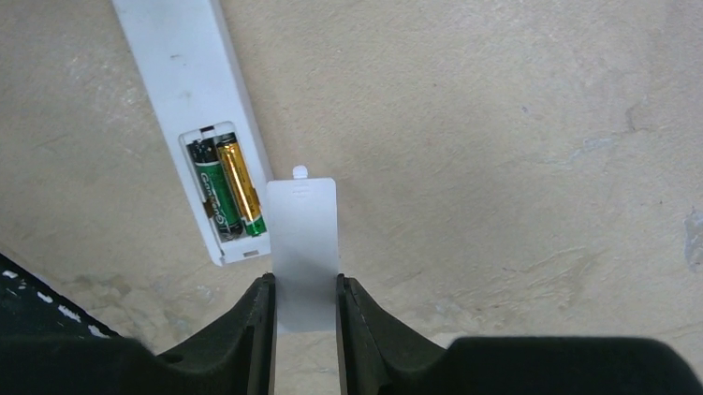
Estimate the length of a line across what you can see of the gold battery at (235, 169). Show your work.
Real size ≈ 4.5 cm
Endpoints: (223, 135), (259, 233)
Size in the image = sqrt((259 - 223)^2 + (233 - 135)^2) = 104 px
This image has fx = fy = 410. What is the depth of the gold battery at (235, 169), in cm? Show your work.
Distance = focal length * real size / size in the image = 410 * 4.5 / 104 = 17.7 cm
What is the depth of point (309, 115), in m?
0.181
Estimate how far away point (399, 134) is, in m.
0.183
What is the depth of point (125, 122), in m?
0.182
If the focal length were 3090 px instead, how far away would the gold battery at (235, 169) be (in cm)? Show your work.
Distance = focal length * real size / size in the image = 3090 * 4.5 / 104 = 133.7 cm
